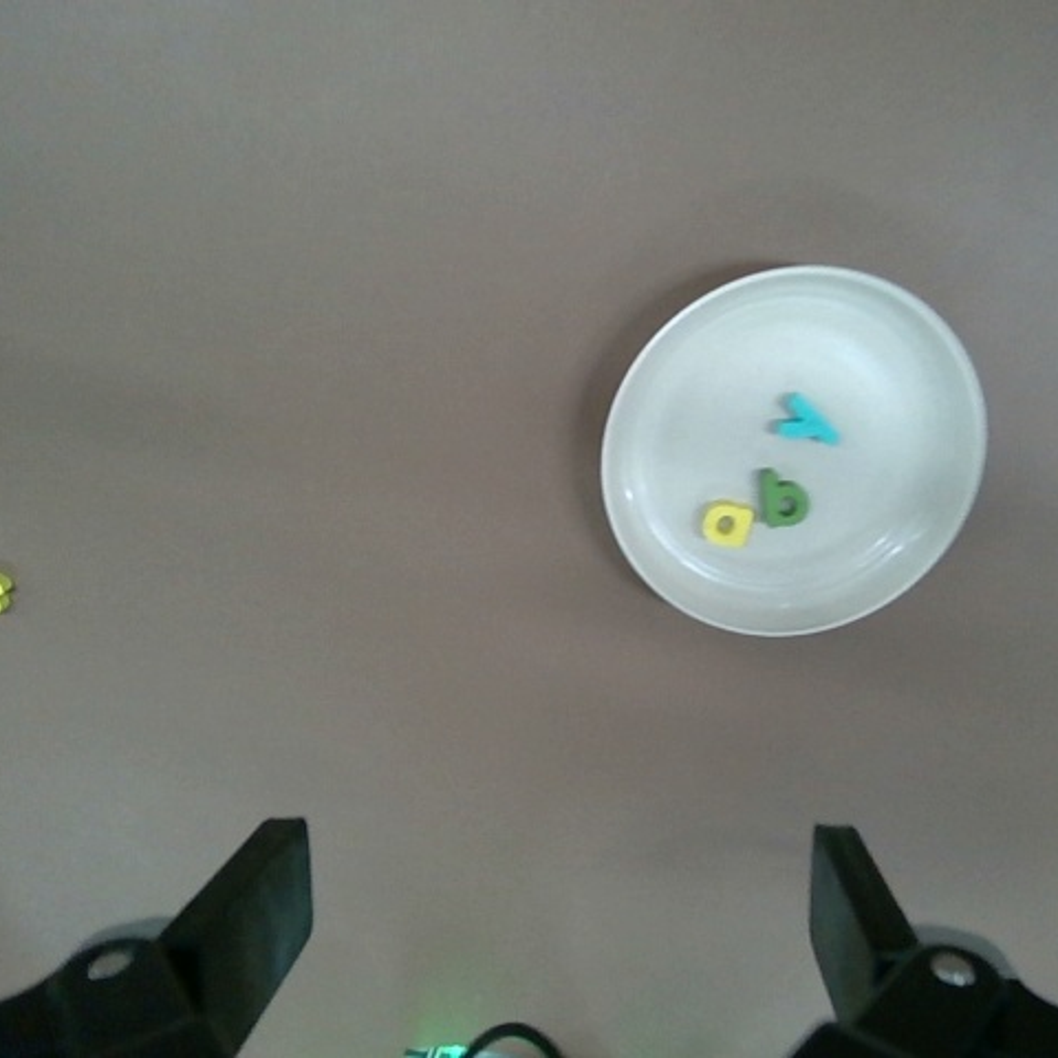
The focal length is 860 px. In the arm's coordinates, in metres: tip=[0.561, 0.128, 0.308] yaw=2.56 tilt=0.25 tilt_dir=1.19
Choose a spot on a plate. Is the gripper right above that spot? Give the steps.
Plate: at (792, 457)
Where the gripper would land: (568, 441)
Offset right in the picture ≈ 0.121 m
Offset up in the picture ≈ -0.010 m
Picture right, in the arm's axes = (cos(yaw), sin(yaw)) = (cos(2.56), sin(2.56)) = (-0.836, 0.549)
Picture up, in the arm's axes = (-sin(yaw), cos(yaw)) = (-0.549, -0.836)
Move = offset right × picture right + offset up × picture up = 0.121 × (-0.836, 0.549) + (-0.010) × (-0.549, -0.836) = (-0.096, 0.075) m
Target = tip + move = (0.561, 0.128) + (-0.096, 0.075) = (0.465, 0.203) m
Length of the move = √((-0.096)² + 0.075²) = 0.122 m
Lined up (within 0.02 m)? 0.122 ≥ 0.02, so no
